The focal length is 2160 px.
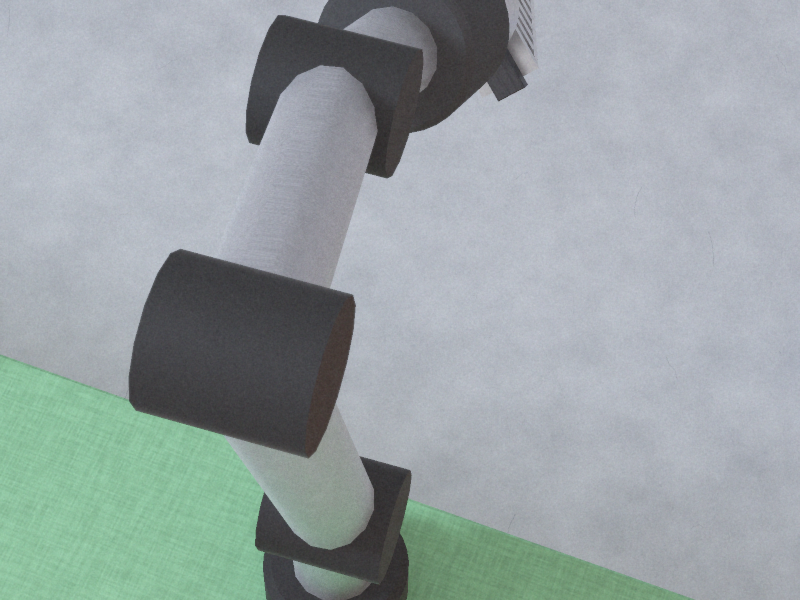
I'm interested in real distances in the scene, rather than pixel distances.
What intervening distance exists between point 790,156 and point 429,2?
3.717ft

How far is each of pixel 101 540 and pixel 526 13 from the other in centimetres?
32.7

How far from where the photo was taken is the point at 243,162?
1.962 meters

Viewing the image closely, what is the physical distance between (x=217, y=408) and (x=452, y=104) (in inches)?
11.39

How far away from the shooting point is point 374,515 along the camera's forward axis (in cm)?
93.2

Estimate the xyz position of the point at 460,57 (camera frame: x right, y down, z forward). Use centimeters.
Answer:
(2.5, -10.1, 89.7)

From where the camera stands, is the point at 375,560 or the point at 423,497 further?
the point at 423,497

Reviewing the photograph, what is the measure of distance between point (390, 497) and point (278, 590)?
0.323 ft

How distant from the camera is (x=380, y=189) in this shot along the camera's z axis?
1.950m

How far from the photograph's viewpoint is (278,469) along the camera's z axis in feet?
2.468

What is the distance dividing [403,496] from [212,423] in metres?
0.309

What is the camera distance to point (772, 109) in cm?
199.8

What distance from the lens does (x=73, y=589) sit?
40.90 inches

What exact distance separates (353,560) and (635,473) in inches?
35.52

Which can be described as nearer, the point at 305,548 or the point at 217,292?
the point at 217,292

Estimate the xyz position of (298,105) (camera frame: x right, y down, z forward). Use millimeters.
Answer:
(-37, -71, 790)

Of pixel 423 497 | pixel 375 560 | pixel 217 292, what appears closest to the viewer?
pixel 217 292

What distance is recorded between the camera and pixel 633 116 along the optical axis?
6.537 ft

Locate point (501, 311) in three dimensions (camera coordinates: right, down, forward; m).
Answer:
(0.089, 0.010, 1.889)

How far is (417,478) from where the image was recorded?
1.808 m

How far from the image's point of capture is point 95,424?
42.62 inches

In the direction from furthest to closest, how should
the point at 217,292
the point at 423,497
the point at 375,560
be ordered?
the point at 423,497 → the point at 375,560 → the point at 217,292

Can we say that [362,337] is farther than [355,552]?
Yes
